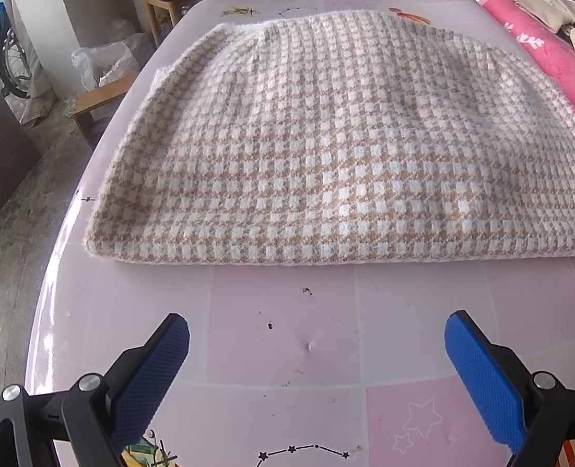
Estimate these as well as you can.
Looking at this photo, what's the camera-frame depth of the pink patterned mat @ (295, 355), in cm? 19.1 cm.
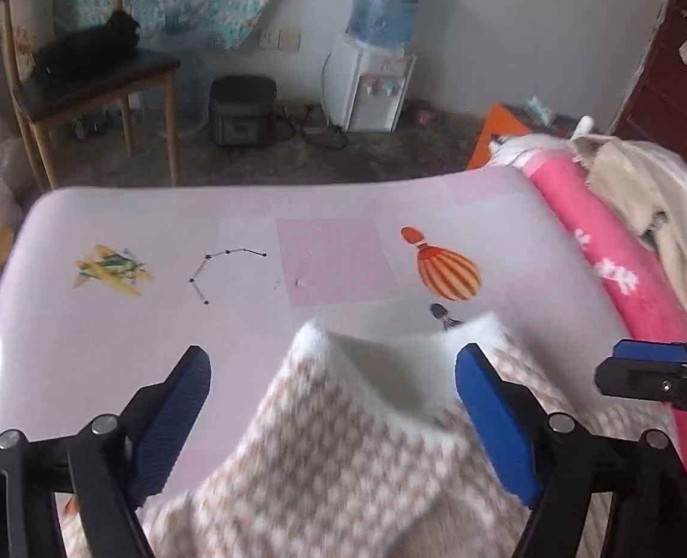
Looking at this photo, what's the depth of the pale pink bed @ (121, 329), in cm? 23.8 cm.
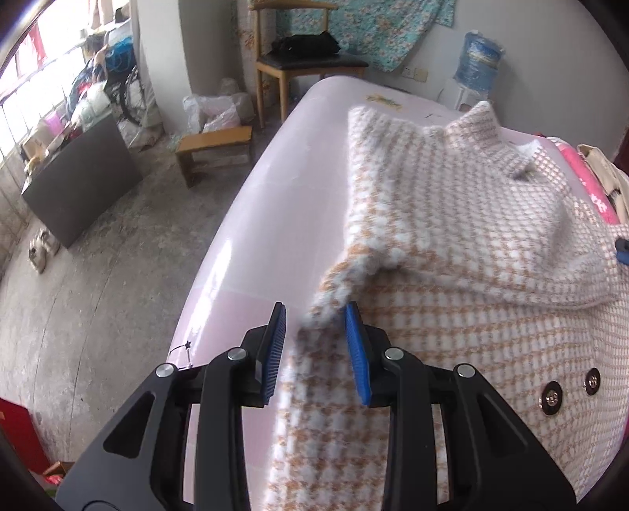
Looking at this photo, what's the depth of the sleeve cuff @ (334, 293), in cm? 12.4 cm.
